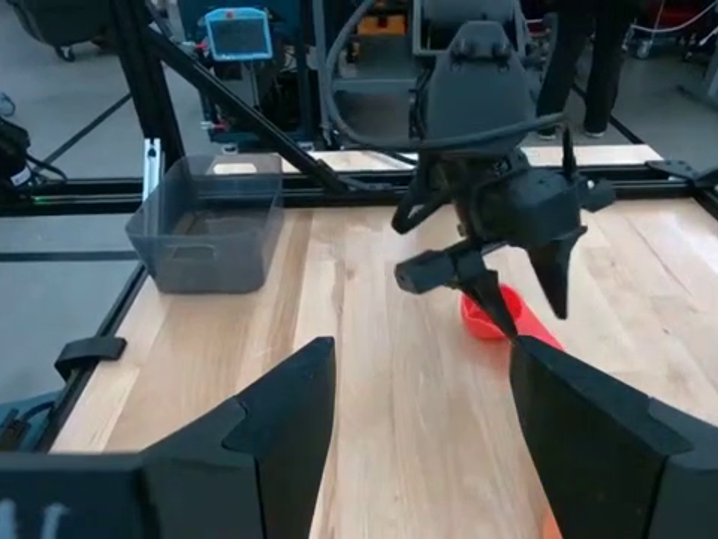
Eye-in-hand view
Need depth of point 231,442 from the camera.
Close to 6.1 centimetres.

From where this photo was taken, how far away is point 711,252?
About 54.5 centimetres from the camera.

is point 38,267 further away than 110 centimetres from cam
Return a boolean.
True

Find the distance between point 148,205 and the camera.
I'd say 54.9 centimetres.

